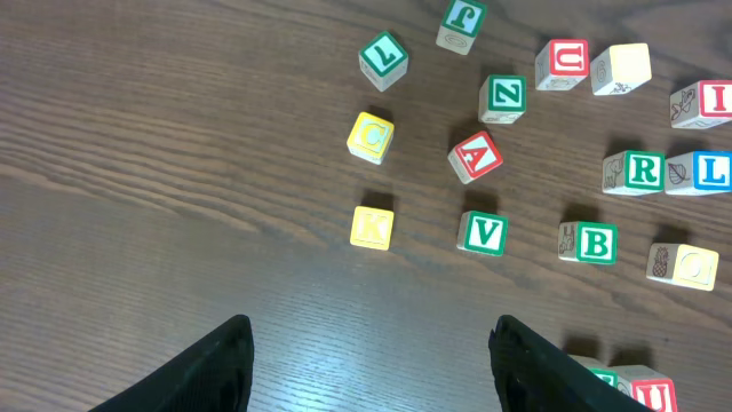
**Reading the picture downward from its upper edge, which comes last, the small wooden cube located at 682,263 or the red-lettered cube located at 474,158?**
the small wooden cube

**The small wooden cube located at 682,263 lands on which side, left or right, if the image is flipped side-to-side?**
left

**Suppose I rotate this shot 90° clockwise to make it portrait. Will the small wooden cube located at 682,263 sit lower or higher in the frame than the yellow cube located at 370,230?**
lower

